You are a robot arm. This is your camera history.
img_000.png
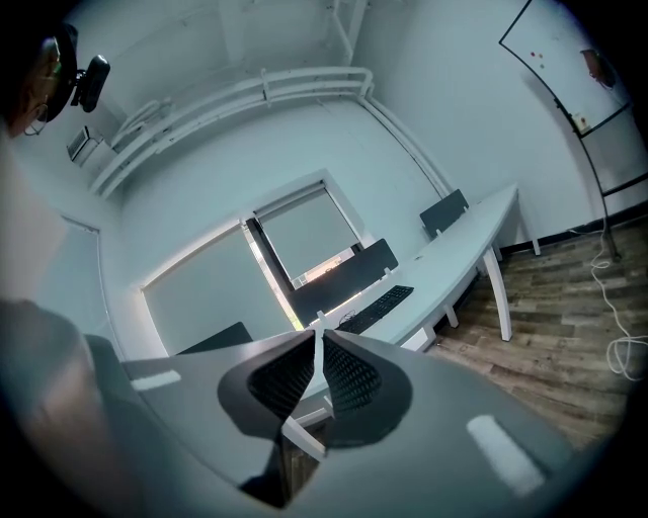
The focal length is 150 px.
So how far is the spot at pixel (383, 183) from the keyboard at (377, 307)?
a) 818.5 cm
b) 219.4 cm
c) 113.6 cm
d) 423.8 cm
c
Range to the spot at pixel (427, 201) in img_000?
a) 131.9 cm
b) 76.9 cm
a
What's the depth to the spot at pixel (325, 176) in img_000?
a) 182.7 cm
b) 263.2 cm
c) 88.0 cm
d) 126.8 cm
d
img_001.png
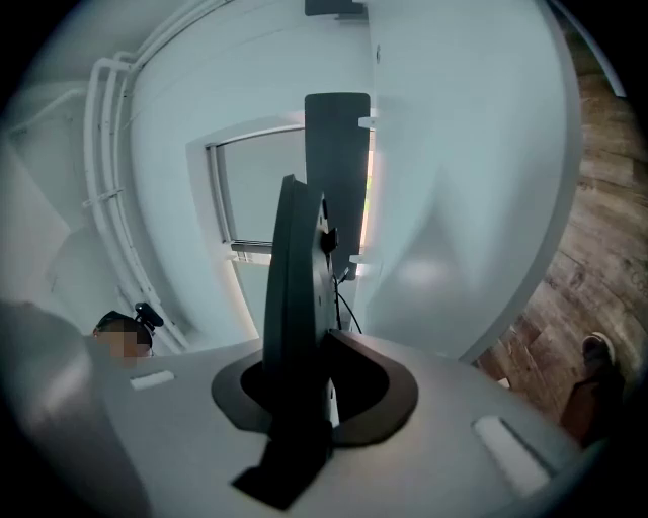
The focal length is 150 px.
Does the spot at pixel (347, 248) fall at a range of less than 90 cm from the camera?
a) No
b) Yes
b
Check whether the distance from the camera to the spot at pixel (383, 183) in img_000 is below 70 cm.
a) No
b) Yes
a
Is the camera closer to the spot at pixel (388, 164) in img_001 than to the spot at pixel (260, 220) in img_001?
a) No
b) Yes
b
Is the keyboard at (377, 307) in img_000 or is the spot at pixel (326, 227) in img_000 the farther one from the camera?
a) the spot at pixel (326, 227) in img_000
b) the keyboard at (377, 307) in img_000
a
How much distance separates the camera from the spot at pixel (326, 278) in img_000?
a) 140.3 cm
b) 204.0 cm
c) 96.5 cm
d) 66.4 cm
c
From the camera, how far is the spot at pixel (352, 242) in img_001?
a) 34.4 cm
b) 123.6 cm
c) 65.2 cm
c
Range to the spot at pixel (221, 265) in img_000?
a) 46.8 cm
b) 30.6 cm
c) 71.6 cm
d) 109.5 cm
d
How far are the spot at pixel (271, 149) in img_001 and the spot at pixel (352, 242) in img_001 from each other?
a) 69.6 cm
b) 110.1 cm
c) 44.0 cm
a
